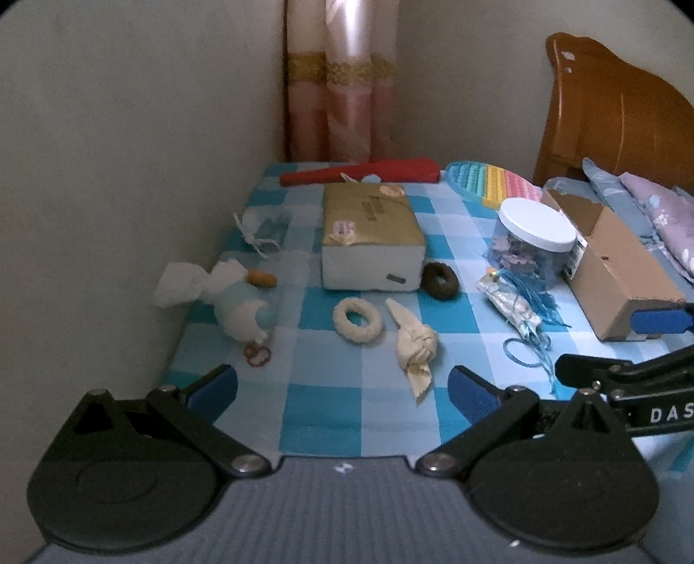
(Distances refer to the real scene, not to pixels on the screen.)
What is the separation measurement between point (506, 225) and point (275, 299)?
0.810ft

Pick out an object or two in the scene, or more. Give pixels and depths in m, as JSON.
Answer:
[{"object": "table", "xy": [321, 412], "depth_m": 0.214}]

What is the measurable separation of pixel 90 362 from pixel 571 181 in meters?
1.33

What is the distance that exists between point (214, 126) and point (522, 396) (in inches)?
14.07

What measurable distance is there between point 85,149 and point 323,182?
0.40 metres

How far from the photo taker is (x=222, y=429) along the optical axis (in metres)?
0.20

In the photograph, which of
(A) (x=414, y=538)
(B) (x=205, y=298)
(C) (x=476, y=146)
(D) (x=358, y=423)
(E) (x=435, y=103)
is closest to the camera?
(A) (x=414, y=538)

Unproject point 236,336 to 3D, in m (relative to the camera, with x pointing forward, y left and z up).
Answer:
(0.239, 0.084, -0.036)

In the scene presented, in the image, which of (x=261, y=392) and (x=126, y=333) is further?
(x=261, y=392)

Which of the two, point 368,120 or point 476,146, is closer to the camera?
point 368,120

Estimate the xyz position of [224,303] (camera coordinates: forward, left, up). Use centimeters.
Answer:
(23.8, 9.3, -1.0)

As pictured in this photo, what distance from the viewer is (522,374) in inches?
9.30

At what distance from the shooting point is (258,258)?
34.4 cm

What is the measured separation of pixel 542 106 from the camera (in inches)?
37.30

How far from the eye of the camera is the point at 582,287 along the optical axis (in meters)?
0.29

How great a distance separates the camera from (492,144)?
110.0 cm

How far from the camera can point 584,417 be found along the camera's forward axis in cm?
7.0

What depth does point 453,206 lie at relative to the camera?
0.45m
